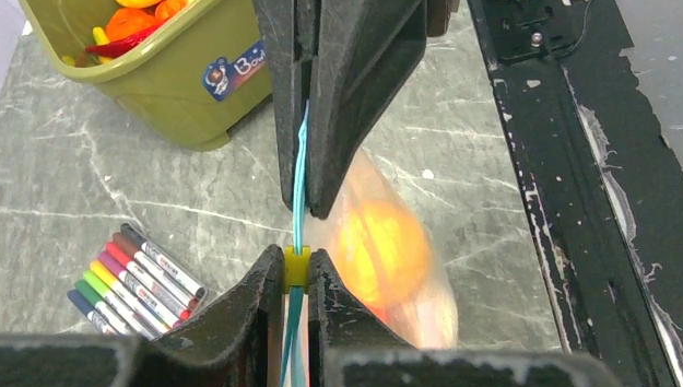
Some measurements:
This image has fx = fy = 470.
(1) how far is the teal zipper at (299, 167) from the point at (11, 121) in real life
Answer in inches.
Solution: 28.4 inches.
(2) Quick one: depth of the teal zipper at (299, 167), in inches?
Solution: 5.6 inches.
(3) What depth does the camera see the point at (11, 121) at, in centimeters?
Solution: 67.5 centimeters.
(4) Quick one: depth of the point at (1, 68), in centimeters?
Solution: 73.8 centimeters.
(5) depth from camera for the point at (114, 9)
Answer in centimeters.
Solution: 57.9 centimeters.
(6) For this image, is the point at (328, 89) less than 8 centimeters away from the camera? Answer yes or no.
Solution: No.
